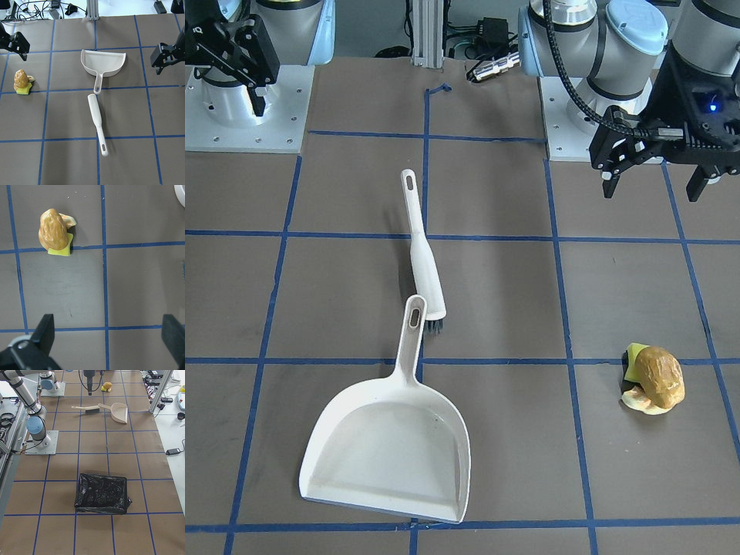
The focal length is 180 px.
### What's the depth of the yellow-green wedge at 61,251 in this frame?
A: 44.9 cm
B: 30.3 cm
A

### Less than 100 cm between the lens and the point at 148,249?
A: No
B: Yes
B

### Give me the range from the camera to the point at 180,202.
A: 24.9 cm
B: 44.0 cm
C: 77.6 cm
B

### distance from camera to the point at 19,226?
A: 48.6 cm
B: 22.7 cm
A

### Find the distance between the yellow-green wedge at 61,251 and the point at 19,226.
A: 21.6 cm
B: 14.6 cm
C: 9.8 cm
B

